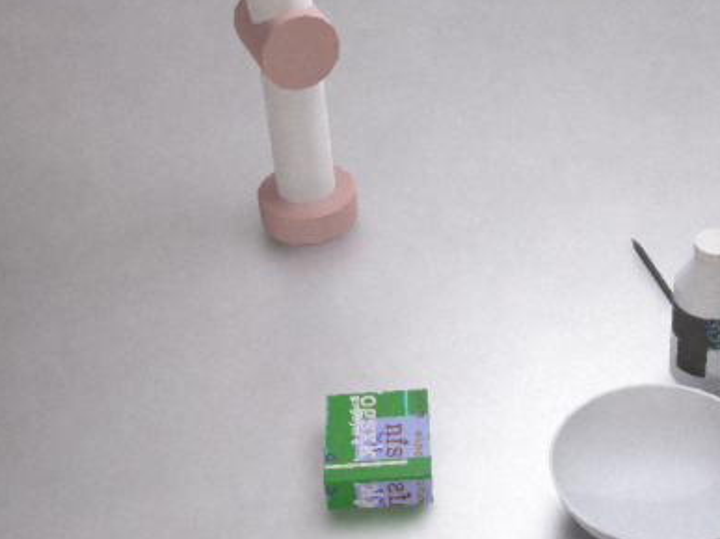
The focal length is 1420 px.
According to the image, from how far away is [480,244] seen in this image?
1.23m

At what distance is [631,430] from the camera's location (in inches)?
39.79

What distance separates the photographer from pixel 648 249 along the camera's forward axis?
3.935ft

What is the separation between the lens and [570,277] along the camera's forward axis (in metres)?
1.18

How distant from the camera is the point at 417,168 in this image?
1.32 meters

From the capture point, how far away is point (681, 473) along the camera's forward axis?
0.99 metres

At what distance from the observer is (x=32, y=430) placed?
1.09m

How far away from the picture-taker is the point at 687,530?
952 millimetres
